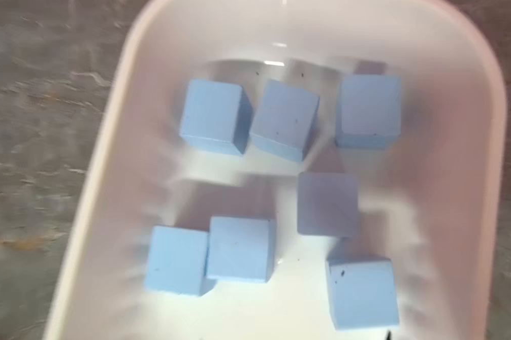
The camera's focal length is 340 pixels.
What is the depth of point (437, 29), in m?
0.15
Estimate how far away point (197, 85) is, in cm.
18.2
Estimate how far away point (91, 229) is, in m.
0.15
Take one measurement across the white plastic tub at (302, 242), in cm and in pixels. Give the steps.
Real size ≈ 16.7 cm
Edges: (76, 217), (491, 264)
Size in pixels = √((491 - 76)² + (264 - 217)²) = 418 px
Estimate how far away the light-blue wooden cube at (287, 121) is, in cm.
17.9
